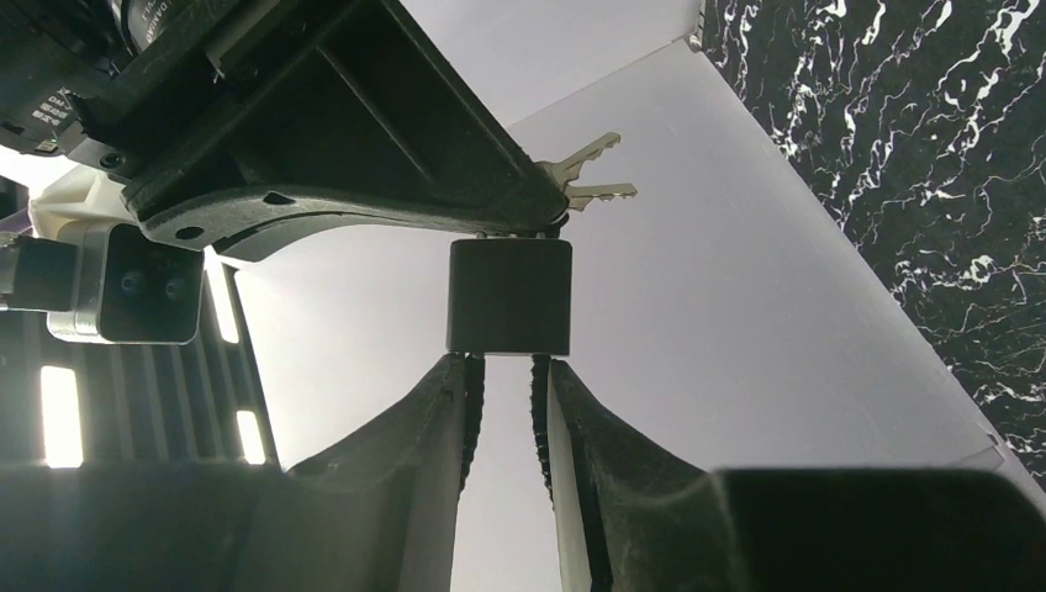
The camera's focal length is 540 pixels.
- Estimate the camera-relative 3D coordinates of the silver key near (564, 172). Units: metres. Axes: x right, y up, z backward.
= (0.014, 0.036, -0.148)
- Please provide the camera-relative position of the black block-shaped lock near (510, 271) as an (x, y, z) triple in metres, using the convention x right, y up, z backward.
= (-0.001, 0.008, -0.139)
